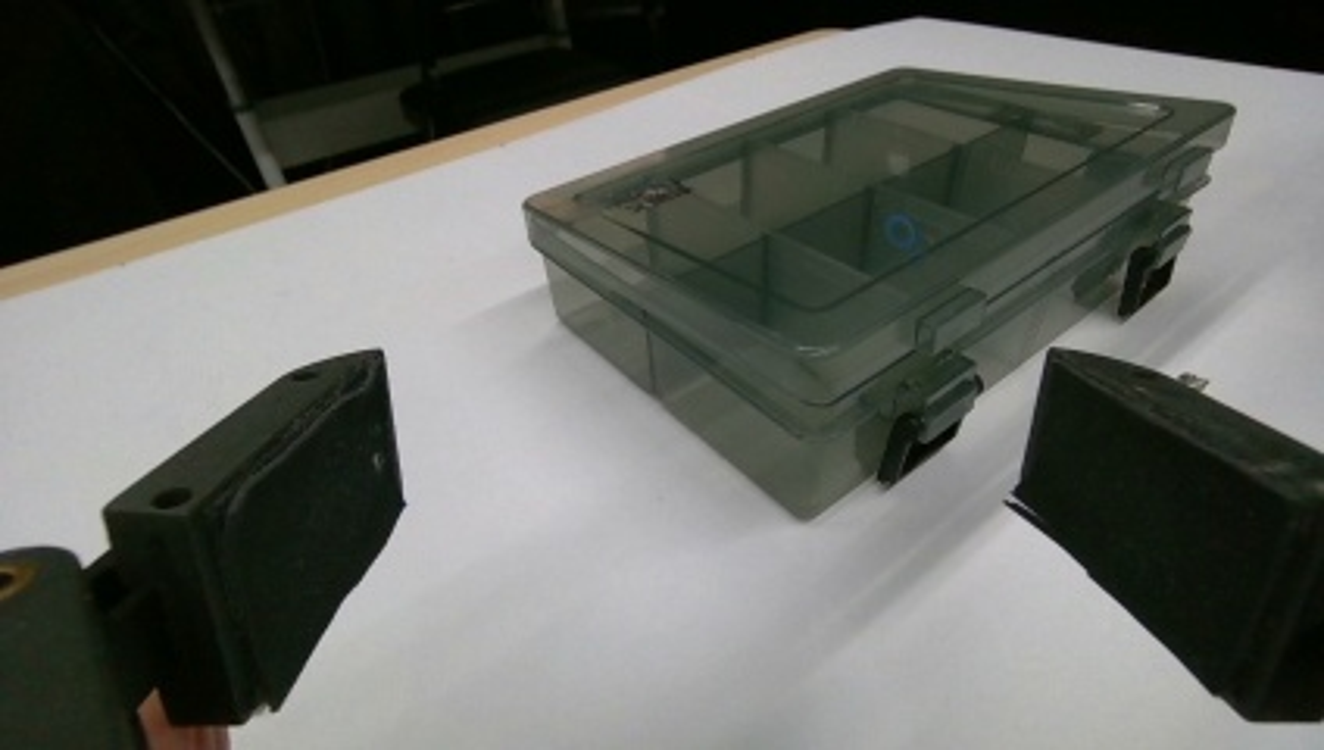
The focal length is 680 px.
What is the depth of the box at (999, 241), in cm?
22.2
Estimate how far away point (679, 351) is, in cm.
18.3
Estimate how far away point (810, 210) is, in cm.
25.6
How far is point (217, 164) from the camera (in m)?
1.56
